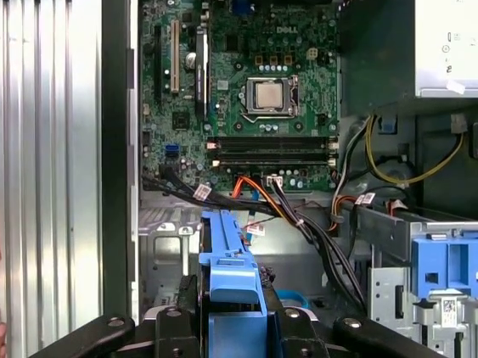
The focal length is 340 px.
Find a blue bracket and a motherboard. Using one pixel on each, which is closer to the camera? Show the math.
Blue bracket: pixel (237, 334), depth ≈ 11.9 cm
Motherboard: pixel (239, 80), depth ≈ 41.7 cm
Compare the depths: 11.9 < 41.7
Closer: blue bracket
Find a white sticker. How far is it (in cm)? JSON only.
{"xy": [448, 303], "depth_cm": 27.5}
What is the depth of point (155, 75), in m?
0.412
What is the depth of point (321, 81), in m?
0.420
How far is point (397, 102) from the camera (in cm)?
30.7
